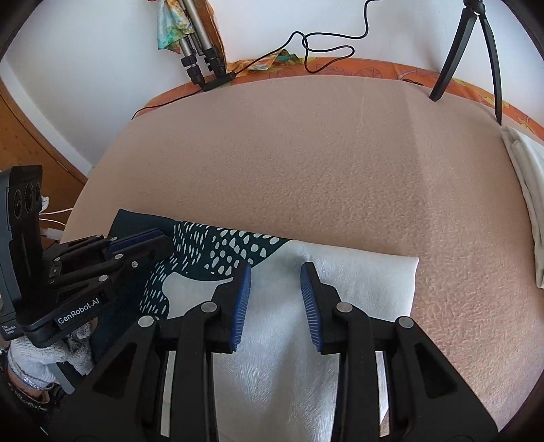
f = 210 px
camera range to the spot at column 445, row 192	0.13 m
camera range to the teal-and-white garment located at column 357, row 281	0.12 m
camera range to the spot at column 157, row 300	0.15 m
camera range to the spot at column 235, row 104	0.27 m
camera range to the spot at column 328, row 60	0.28 m
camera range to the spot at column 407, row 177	0.15 m
